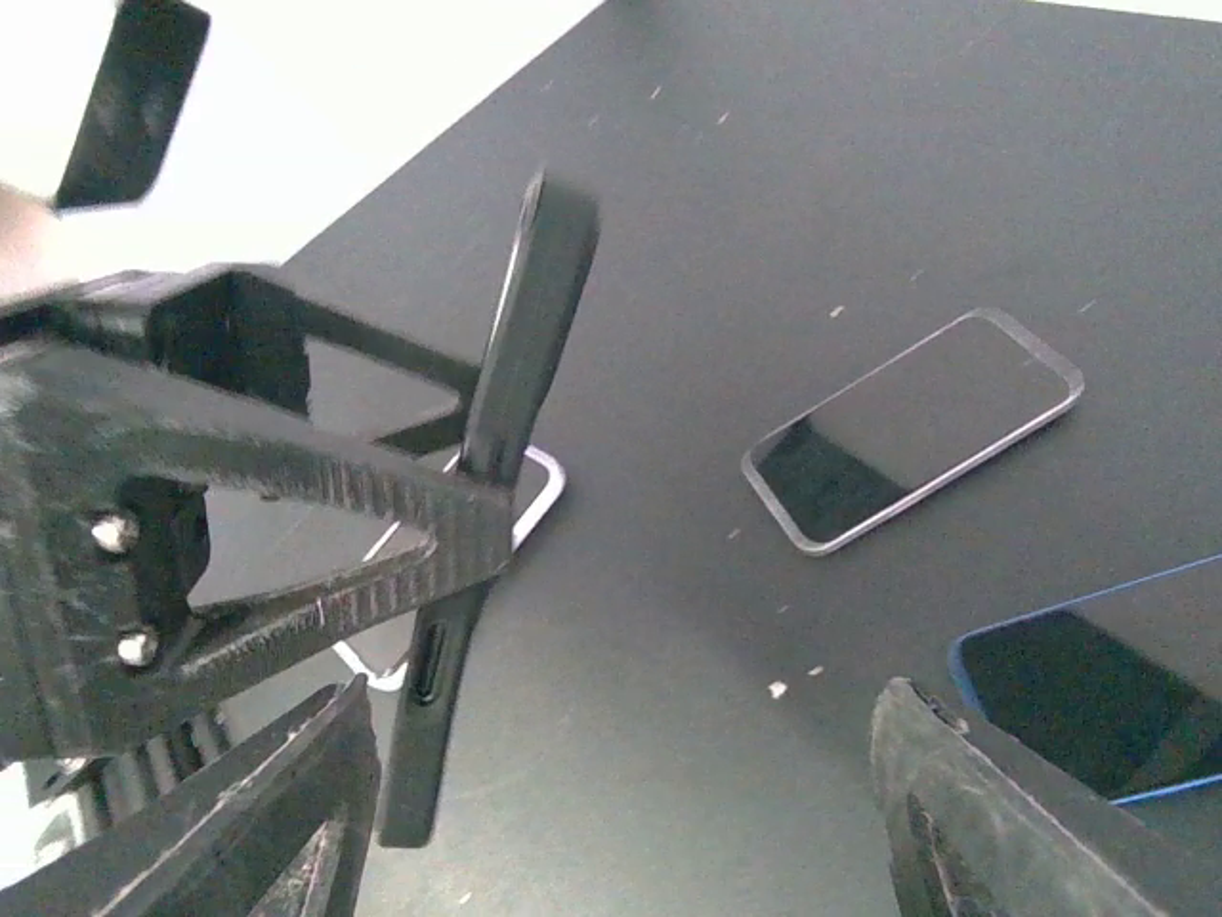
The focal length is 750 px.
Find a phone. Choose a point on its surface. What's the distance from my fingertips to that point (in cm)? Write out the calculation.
Where the fingertips would meet: at (625, 721), depth ≈ 9.6 cm
Phone: at (982, 383), depth ≈ 35.5 cm
Forward = object depth - fingertip depth = 35.5 - 9.6 = 25.9 cm
Right of the fingertips ≈ 17.8 cm
Down from the fingertips ≈ -7.0 cm
Straight-line distance = sqrt(forward^2 + right^2 + down^2) = sqrt(25.9^2 + 17.8^2 + (-7.0)^2) = 32.2 cm
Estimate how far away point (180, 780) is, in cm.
40.8
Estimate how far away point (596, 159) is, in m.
0.60
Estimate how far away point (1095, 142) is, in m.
0.42
